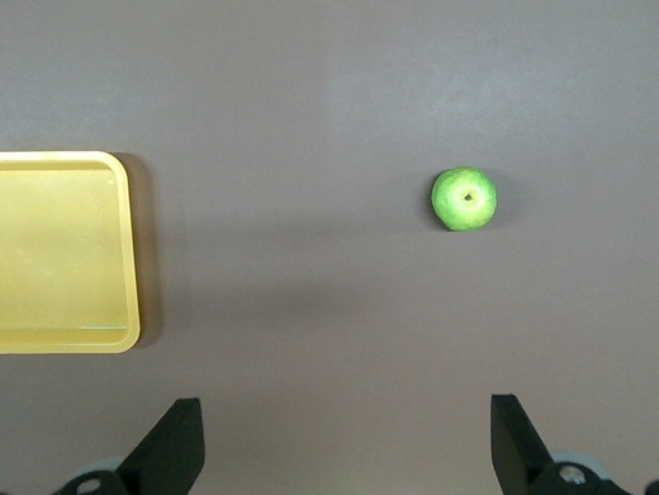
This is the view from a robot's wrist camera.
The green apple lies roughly 17.0 in from the fingertips.
